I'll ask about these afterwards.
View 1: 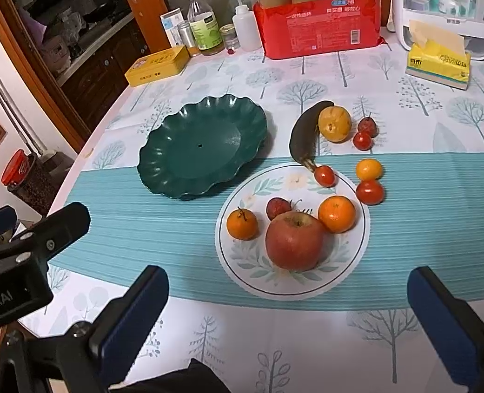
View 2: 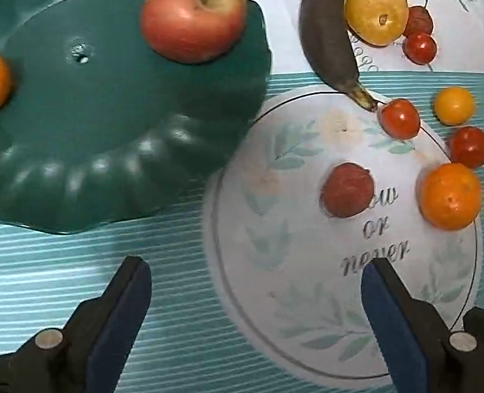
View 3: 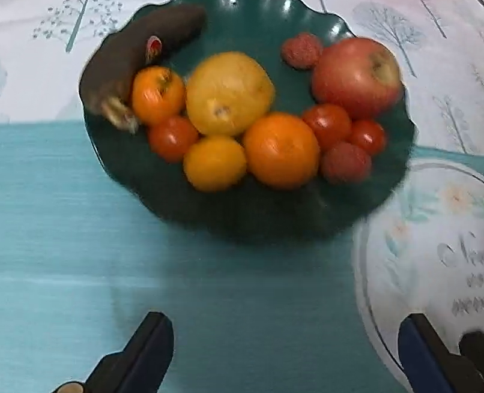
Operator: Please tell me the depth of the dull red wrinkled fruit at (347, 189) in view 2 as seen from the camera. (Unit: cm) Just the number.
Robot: 21.3
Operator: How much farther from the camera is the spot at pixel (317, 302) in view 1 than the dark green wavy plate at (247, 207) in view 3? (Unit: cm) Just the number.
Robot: 7.8
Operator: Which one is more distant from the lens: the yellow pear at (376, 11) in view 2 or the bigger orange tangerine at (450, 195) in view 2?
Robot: yellow pear
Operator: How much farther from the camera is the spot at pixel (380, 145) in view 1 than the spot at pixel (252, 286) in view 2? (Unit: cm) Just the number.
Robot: 18.3
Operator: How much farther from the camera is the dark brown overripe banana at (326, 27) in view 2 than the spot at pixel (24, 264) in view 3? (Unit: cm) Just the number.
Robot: 5.0
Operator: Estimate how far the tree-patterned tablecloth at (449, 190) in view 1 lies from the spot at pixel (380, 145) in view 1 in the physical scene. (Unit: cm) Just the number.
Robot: 12.8
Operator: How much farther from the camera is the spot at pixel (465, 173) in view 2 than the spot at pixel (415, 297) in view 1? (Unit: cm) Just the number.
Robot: 12.3
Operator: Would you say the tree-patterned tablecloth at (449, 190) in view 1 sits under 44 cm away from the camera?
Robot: yes
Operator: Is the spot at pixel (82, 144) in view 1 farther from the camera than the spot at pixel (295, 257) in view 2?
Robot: yes
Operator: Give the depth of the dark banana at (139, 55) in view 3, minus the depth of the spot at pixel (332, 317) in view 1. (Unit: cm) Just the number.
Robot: -5.1
